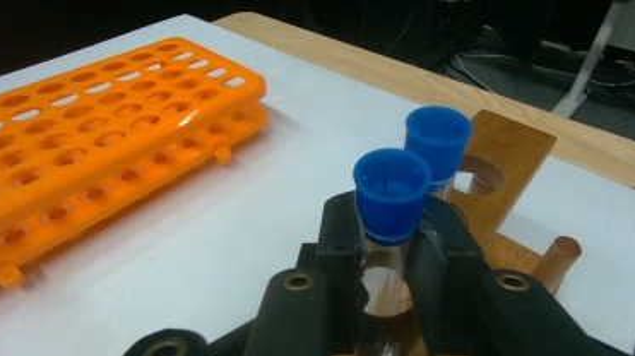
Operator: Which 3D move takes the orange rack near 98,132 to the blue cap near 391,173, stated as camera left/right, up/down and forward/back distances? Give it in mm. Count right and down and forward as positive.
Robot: +159, +37, -143
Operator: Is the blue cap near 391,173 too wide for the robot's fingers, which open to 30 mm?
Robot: No
